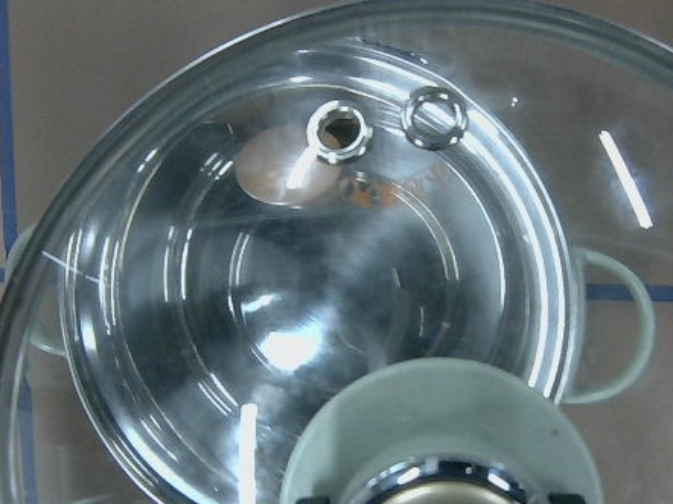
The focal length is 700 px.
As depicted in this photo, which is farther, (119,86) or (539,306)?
(119,86)

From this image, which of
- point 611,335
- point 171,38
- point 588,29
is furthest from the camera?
point 171,38

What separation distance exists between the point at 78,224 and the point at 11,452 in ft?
0.23

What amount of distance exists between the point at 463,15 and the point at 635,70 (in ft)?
0.17

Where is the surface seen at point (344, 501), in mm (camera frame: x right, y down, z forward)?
(2, 50, 141)

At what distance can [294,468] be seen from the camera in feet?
0.54

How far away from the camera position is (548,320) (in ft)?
0.93

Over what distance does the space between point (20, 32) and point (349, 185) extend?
32.2 cm

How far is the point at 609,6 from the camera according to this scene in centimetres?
41.0

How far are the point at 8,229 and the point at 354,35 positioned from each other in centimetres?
36.5

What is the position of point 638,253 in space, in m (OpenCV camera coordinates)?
(0.182, 0.001, 0.412)

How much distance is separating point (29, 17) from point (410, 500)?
45.4 cm

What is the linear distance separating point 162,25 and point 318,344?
0.899 feet

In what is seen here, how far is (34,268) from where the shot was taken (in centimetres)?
21.6

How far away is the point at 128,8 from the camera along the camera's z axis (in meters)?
0.47

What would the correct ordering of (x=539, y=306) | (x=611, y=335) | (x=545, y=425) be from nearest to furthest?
(x=545, y=425) → (x=539, y=306) → (x=611, y=335)

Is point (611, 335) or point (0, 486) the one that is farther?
point (611, 335)

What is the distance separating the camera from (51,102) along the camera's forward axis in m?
0.48

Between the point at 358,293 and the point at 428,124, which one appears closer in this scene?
the point at 428,124

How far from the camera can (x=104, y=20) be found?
46.9cm

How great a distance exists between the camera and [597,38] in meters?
0.19

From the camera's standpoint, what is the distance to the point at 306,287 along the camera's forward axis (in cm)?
28.0

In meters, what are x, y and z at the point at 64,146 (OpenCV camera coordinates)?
(-0.178, -0.069, 0.481)
